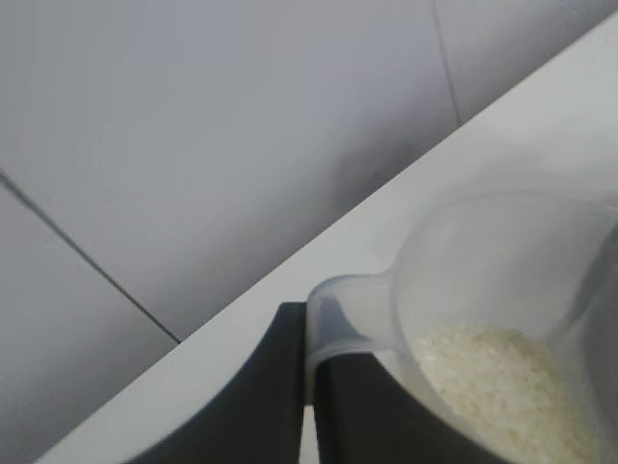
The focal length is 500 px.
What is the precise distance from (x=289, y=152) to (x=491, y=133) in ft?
0.67

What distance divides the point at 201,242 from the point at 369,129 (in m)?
0.23

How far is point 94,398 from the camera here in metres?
0.53

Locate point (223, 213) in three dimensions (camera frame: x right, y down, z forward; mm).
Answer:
(-96, -7, 525)

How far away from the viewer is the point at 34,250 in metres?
0.43

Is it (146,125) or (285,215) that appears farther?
(285,215)

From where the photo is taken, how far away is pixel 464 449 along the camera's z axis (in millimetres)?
63

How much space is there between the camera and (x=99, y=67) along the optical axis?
40.1 cm

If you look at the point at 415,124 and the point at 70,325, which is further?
the point at 415,124

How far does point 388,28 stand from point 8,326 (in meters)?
0.47

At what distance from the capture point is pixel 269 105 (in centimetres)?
50.2

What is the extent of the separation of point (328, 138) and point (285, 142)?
0.187ft

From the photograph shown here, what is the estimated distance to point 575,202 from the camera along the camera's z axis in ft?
1.17

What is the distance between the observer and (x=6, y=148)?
0.39 metres

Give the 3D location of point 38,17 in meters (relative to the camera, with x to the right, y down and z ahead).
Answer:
(-0.199, -0.145, 0.362)

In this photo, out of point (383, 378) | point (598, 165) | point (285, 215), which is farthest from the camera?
point (285, 215)

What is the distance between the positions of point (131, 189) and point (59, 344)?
0.17m

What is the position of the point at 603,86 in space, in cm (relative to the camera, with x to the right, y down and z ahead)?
(25.7, -11.9, 44.9)

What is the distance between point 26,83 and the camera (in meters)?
0.38

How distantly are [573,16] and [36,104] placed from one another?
63.8 cm

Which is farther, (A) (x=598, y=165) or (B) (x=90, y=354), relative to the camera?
(B) (x=90, y=354)

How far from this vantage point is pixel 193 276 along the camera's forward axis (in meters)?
0.54

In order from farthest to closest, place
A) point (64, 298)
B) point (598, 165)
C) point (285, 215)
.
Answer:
point (285, 215)
point (64, 298)
point (598, 165)
